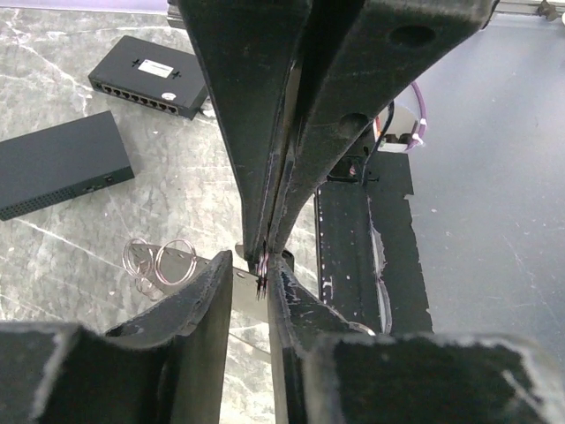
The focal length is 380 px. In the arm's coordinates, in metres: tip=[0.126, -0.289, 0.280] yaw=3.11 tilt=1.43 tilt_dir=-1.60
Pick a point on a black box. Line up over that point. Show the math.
Black box: pixel (47, 167)
Where the gripper would land: (250, 259)
Offset right in the image: about -0.251 m
Offset up in the image: about 0.216 m
Image right, in the arm's axes = (cos(yaw), sin(yaw)) = (cos(3.11), sin(3.11)) = (-1.000, 0.032)
Image up, in the arm's axes = (-sin(yaw), cos(yaw)) = (-0.032, -1.000)
Move = offset right * image right + offset up * image up = -0.251 * (-1.000, 0.032) + 0.216 * (-0.032, -1.000) = (0.244, -0.224) m
Goal = tip + move = (0.126, -0.289) + (0.244, -0.224) = (0.370, -0.513) m
Length of the move = sqrt(0.244^2 + (-0.224)^2) = 0.331 m
Already lined up (within 0.02 m)? 0.331 >= 0.02, so no
